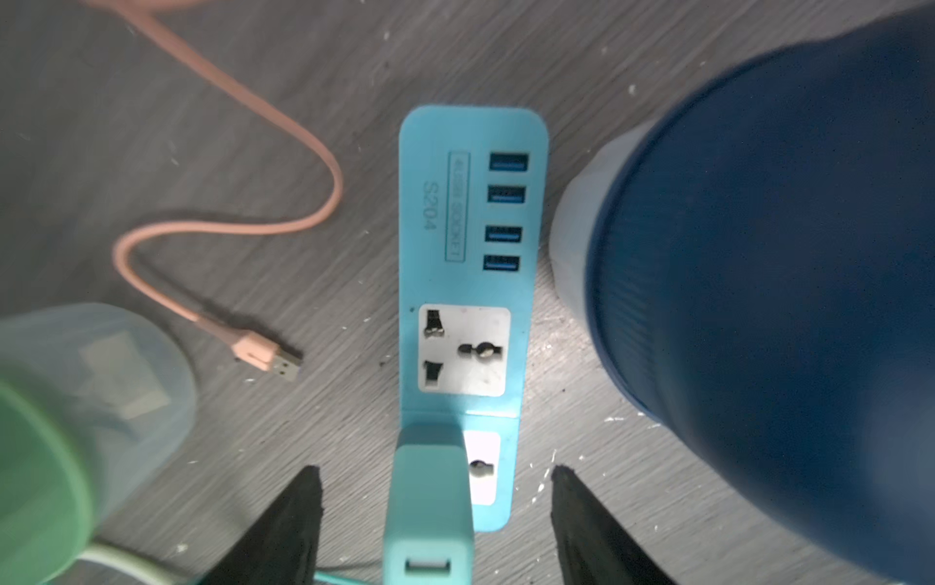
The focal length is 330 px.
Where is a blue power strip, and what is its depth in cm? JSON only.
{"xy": [472, 153], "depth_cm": 10.3}
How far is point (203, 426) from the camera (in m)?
0.168
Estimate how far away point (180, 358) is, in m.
0.154
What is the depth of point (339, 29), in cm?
12.3
